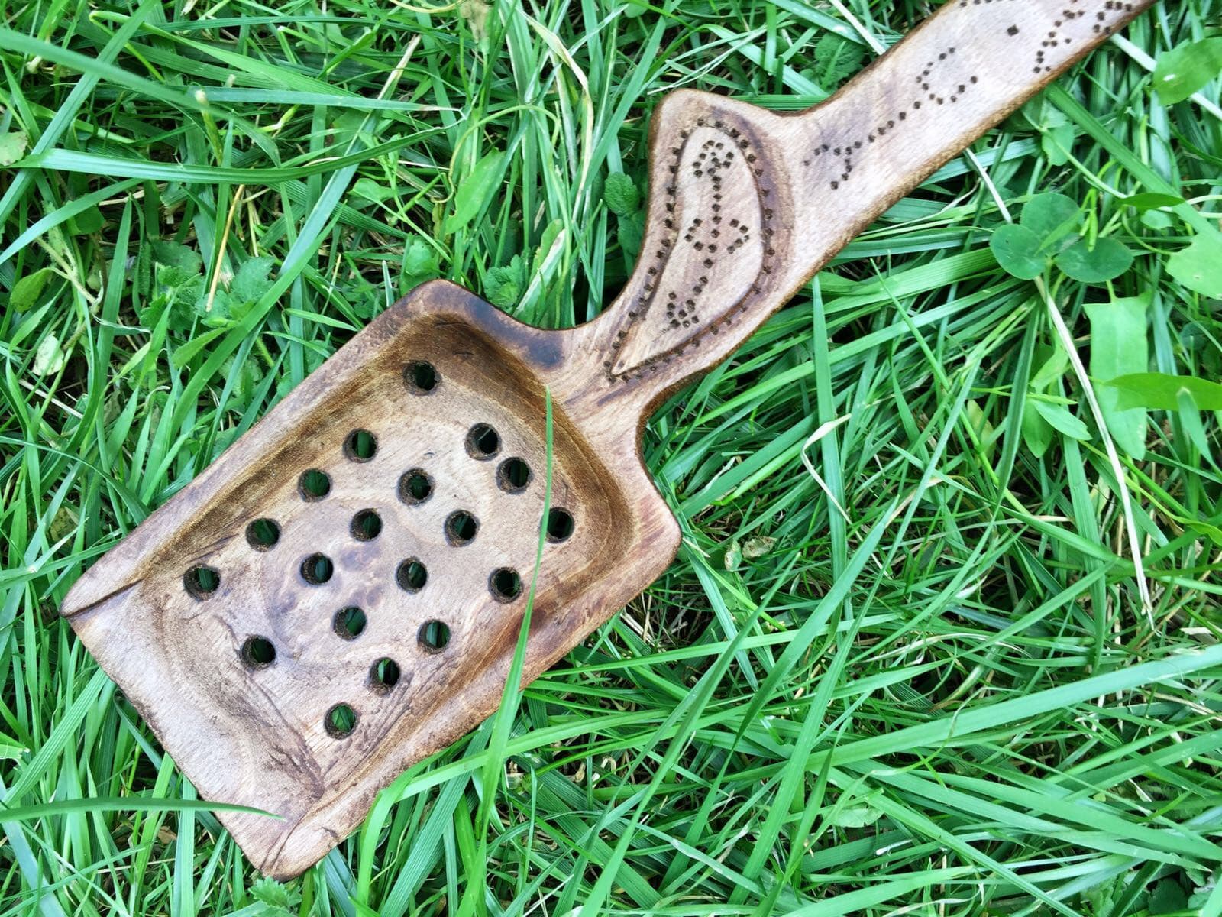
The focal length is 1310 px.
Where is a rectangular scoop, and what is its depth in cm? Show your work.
Location: (368, 572)
Edges: (168, 749), (559, 401)
Span in the image = √((559 - 168)² + (749 - 401)²) = 523 px
Actual span ≈ 12.7 cm
Distance from the camera = focal length · actual span / span in the image = 1310 · 12.7 / 523 = 31.8 cm
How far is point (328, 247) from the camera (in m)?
0.334
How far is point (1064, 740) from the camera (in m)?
0.338
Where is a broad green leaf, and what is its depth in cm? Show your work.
Location: (1117, 362)
Edges: (1115, 299), (1129, 455)
Span in the image = √((1129 - 1115)² + (455 - 299)²) = 157 px
Actual span ≈ 3.8 cm
Distance from the camera = focal length · actual span / span in the image = 1310 · 3.8 / 157 = 31.7 cm
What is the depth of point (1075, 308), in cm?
33.2
